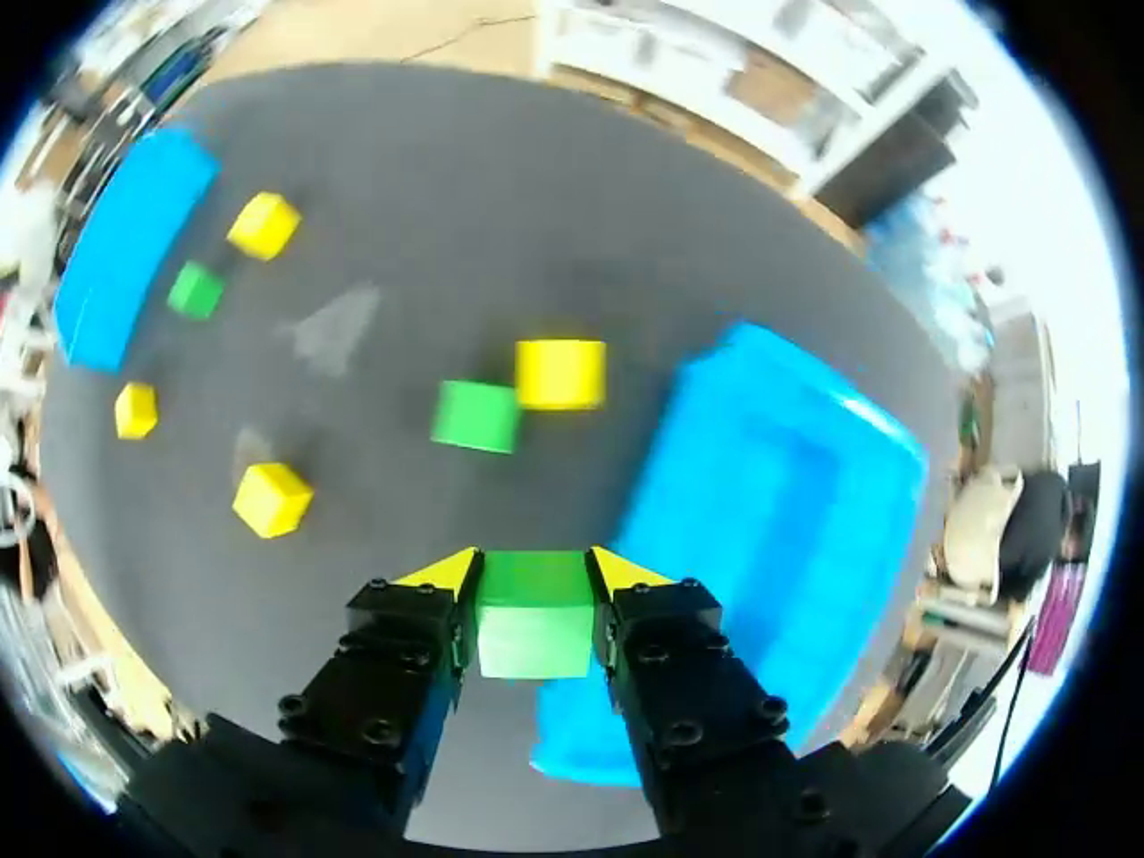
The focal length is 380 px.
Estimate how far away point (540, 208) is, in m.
0.21
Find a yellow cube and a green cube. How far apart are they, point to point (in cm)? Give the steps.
Yellow cube: at (558, 374), depth ≈ 17.2 cm
Green cube: at (533, 626), depth ≈ 9.0 cm
Gap across the image ≈ 7.6 cm
Depth gap = 17.2 − 9.0 = 8.2 cm
Straight-line distance = √(gap across the image² + depth gap²) = √(7.6² + 8.2²) = 11.2 cm
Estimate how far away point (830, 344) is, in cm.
21.6
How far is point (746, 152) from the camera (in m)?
1.03
